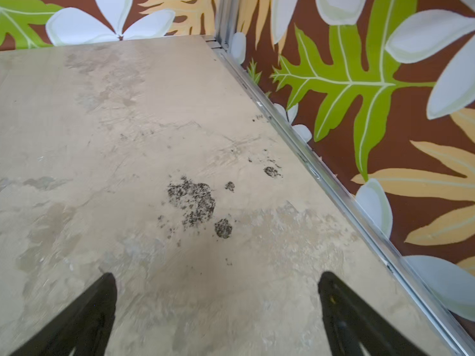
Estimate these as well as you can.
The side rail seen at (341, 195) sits 28 centimeters from the gripper's fingertips.
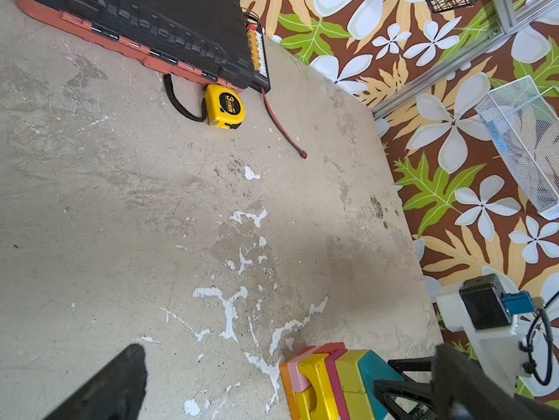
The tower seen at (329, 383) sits 27 centimeters from the gripper's fingertips.
